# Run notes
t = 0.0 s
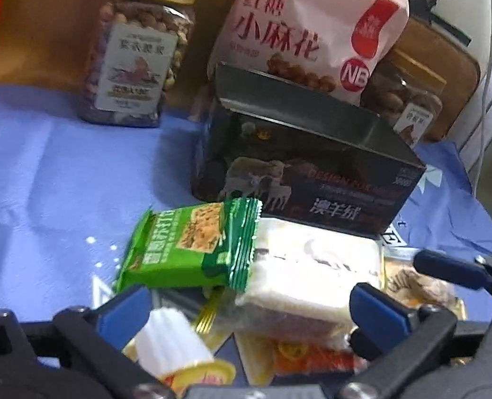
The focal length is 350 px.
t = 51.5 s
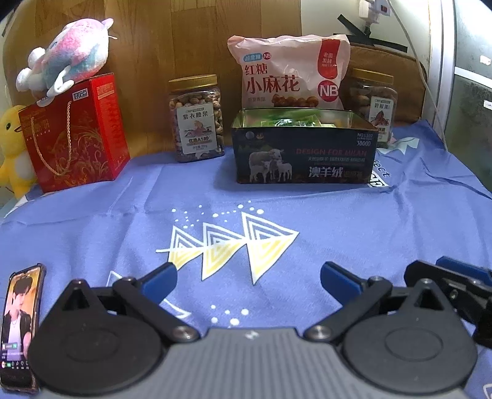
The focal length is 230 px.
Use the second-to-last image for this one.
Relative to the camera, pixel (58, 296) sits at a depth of 171 mm.
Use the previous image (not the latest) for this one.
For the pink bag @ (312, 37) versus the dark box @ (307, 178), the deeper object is the pink bag.
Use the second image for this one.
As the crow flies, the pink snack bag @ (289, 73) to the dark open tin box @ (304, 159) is 188 mm.
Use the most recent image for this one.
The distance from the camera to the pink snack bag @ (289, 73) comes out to 357 mm.
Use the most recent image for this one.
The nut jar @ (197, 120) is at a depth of 368 mm.
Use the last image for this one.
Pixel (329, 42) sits 337 mm from the camera.
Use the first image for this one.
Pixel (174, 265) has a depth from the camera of 187 mm.
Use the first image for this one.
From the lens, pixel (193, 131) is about 386 mm away.
